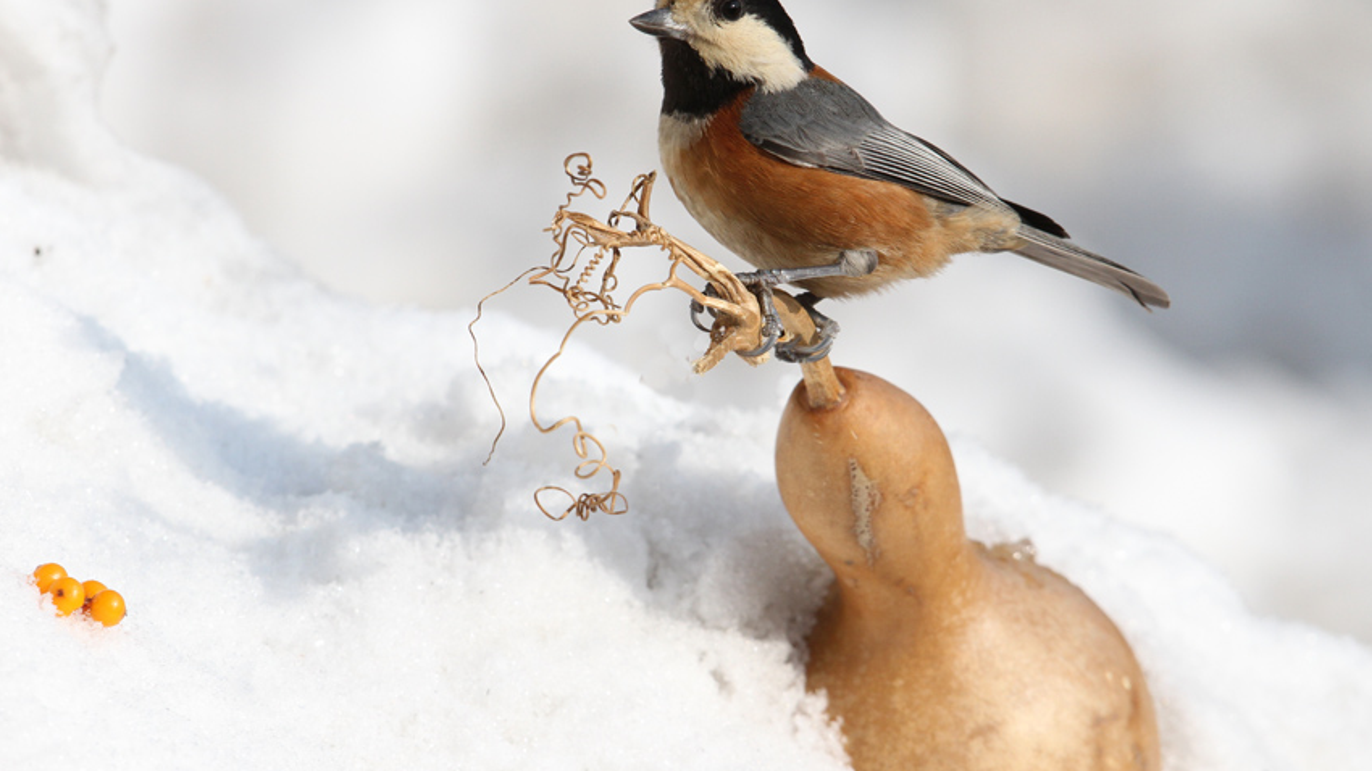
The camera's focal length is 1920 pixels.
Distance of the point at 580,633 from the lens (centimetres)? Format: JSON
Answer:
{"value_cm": 42.3}
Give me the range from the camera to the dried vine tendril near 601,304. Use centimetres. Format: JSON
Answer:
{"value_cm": 40.7}
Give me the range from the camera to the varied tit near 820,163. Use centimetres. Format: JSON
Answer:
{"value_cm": 40.2}
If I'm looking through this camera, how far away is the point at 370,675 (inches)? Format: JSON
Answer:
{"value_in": 15.7}
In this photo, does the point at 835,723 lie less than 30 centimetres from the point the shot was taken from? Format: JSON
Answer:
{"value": false}
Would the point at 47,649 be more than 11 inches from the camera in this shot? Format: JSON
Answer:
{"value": true}
